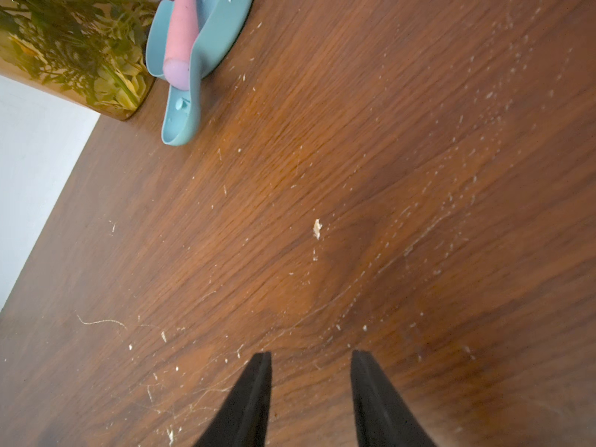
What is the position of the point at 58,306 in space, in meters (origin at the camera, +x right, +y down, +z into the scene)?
(-0.374, 0.121, 0.393)

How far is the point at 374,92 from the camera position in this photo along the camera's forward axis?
0.459 ft

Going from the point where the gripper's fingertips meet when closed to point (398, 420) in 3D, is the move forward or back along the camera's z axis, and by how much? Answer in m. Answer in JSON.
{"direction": "back", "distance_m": 0.035}

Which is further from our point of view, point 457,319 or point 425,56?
point 425,56

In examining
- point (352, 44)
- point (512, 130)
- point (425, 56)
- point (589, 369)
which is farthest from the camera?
point (352, 44)

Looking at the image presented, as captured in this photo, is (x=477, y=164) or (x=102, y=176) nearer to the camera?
(x=477, y=164)

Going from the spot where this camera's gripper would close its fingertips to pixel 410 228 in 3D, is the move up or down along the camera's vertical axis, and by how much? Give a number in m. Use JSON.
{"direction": "up", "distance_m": 0.049}

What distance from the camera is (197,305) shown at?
19.8cm

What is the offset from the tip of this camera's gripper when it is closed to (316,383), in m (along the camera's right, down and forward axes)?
(0.009, 0.027, 0.037)

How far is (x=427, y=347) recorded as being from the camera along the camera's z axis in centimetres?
10.6

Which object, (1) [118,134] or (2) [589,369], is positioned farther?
(1) [118,134]

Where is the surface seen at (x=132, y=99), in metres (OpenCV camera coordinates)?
(-0.206, -0.145, 0.314)

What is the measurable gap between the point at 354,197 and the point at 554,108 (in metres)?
0.084

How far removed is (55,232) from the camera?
47.4 cm

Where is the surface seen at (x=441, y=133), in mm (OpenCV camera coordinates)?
(67, -39, 117)

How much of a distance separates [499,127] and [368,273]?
0.265ft

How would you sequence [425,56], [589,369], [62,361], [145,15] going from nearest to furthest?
[589,369] → [425,56] → [145,15] → [62,361]

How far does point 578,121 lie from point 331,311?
12.4cm

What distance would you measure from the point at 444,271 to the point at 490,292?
0.017 meters

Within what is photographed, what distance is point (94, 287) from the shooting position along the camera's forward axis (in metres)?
0.325

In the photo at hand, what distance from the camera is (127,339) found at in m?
0.254

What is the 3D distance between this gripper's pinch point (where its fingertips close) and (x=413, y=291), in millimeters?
58

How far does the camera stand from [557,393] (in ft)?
0.272

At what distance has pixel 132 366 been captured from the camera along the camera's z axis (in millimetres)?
241

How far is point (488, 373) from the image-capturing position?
9.4 centimetres

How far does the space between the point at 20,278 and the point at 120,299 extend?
21.52 inches

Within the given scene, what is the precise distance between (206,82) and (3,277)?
0.727m
